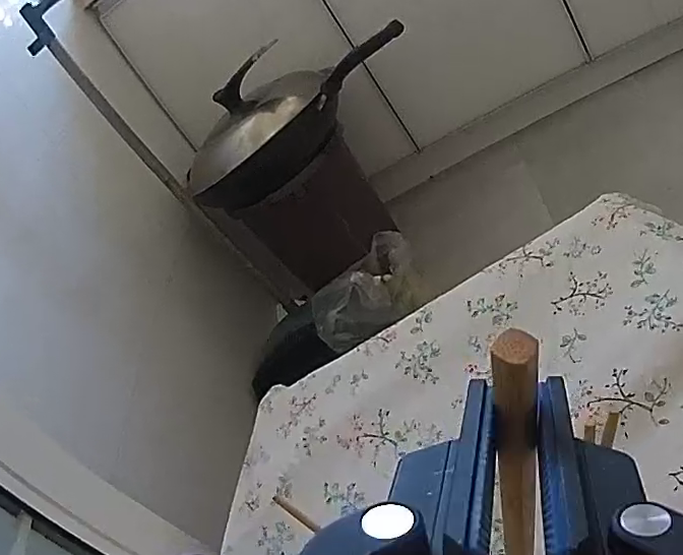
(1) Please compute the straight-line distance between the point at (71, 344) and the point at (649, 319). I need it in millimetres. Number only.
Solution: 693
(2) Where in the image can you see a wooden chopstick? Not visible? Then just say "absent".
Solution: (515, 389)
